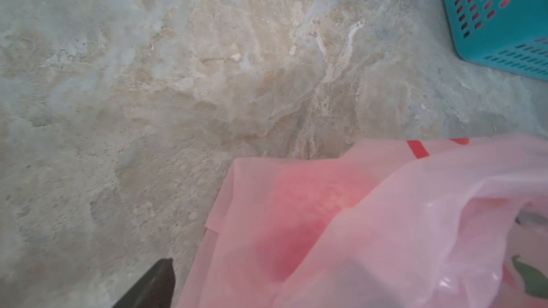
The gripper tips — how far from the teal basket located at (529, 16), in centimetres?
28.5
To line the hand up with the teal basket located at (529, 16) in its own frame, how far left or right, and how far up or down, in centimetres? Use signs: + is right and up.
(22.6, 7.7)
